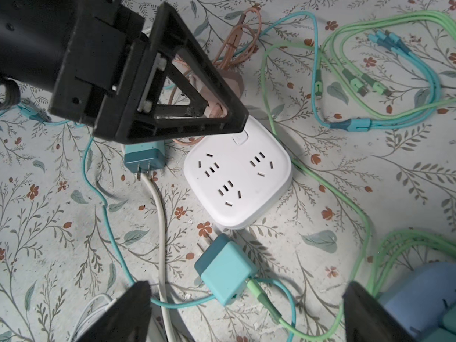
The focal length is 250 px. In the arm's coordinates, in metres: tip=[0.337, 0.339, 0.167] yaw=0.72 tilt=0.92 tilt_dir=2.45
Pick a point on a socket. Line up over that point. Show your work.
Socket: at (236, 166)
Going straight down, the gripper lands at: (277, 285)
Gap right in the image ≈ -0.035 m
Gap up in the image ≈ 0.103 m
Image right, in the arm's axes = (cos(yaw), sin(yaw)) = (cos(0.72), sin(0.72)) = (0.752, 0.659)
Image up, in the arm's axes = (-sin(yaw), cos(yaw)) = (-0.659, 0.752)
Move = gap right · image right + gap up · image up = -0.035 · (0.752, 0.659) + 0.103 · (-0.659, 0.752) = (-0.094, 0.054) m
Goal = tip + move = (0.337, 0.339) + (-0.094, 0.054) = (0.243, 0.393) m
Distance to move = √((-0.094)² + 0.054²) = 0.108 m
Lined up already (within 0.02 m)? 0.108 ≥ 0.02, so no
